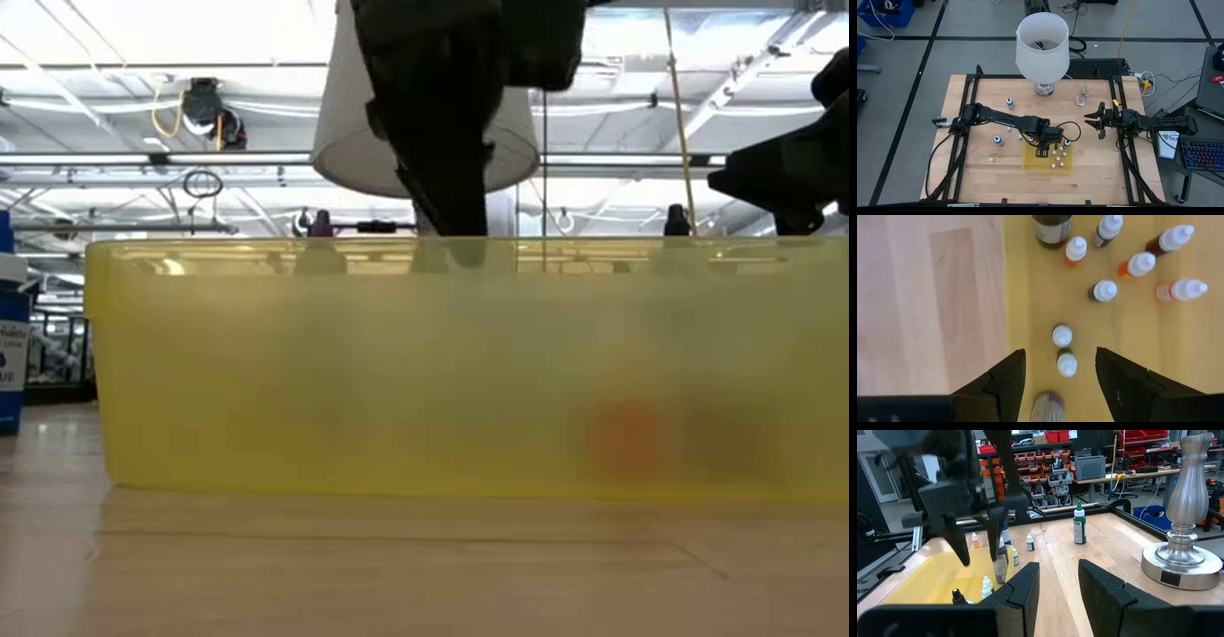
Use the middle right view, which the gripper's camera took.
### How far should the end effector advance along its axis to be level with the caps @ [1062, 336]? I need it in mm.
About 45 millimetres.

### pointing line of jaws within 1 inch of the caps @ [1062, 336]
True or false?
True.

